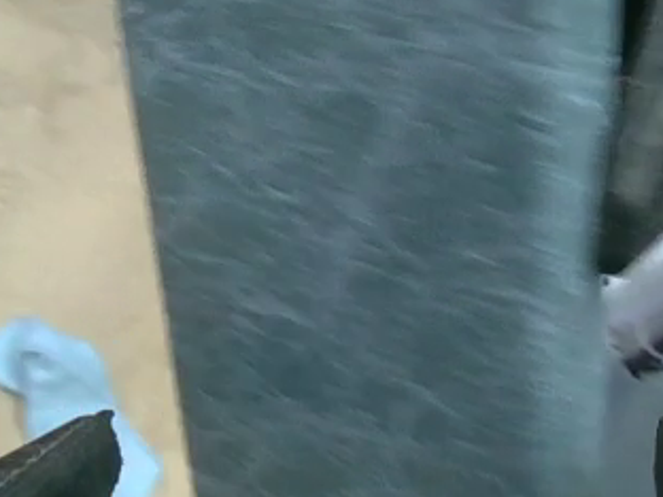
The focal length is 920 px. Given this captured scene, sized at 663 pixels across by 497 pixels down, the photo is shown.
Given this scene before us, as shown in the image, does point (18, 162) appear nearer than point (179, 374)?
No

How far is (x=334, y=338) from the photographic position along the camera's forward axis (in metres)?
0.130

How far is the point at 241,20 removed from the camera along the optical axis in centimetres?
11.7

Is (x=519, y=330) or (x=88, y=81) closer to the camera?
(x=519, y=330)

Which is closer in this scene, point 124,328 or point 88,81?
point 124,328

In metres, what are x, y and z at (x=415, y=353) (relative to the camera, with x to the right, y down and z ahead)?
(0.012, 0.014, 0.125)

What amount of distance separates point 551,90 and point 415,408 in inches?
1.95

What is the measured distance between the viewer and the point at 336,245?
12.4 cm

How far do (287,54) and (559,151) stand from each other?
0.036m

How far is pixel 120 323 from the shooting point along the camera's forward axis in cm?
53.9

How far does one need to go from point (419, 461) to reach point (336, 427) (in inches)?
0.54

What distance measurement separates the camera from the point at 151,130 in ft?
0.431

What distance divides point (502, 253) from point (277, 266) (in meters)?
0.033

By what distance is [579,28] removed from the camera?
102 millimetres

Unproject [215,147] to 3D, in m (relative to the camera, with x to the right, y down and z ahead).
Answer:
(-0.015, -0.014, 0.127)

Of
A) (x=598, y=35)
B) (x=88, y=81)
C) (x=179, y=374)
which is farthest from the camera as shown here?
(x=88, y=81)

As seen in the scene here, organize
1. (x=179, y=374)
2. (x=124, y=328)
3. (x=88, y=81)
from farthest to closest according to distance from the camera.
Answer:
(x=88, y=81) → (x=124, y=328) → (x=179, y=374)

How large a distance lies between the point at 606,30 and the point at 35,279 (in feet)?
1.520

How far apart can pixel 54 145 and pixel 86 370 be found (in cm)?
17.2

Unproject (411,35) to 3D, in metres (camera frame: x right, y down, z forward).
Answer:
(0.010, -0.025, 0.107)

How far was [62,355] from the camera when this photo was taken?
0.495m

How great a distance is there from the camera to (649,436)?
798 mm

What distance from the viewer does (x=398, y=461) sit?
0.133 metres
